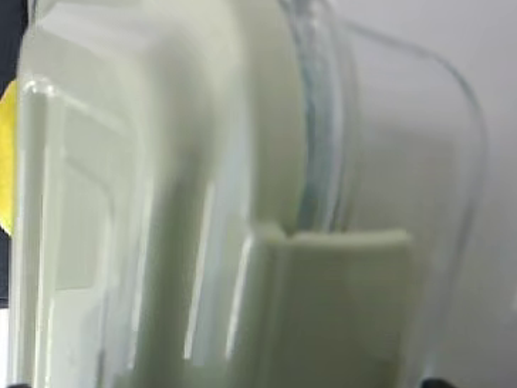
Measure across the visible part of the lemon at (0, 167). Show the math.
Physical size ≈ 4.8 cm
Edges: (0, 226), (2, 95)
Size in the image = √((2 − 0)² + (226 − 95)²) = 131 px
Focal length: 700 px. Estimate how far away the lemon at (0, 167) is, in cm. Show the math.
Distance from the camera = focal length × physical size ÷ size in the image = 700 × 4.8 ÷ 131 = 25.6 cm
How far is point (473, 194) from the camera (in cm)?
11.8
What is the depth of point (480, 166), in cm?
11.7
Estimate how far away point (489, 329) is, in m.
0.117
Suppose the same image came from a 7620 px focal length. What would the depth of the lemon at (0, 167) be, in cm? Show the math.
Distance from the camera = focal length × physical size ÷ size in the image = 7620 × 4.8 ÷ 131 = 279.2 cm
